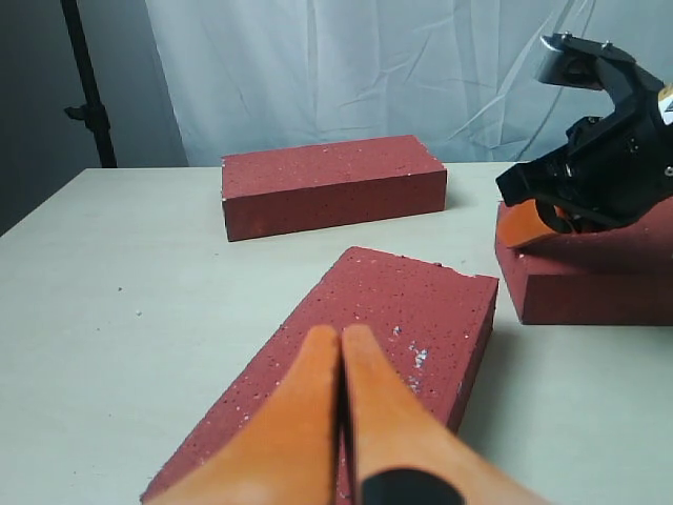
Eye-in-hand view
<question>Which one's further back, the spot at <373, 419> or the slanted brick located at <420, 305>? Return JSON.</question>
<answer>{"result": "slanted brick located at <420, 305>"}</answer>
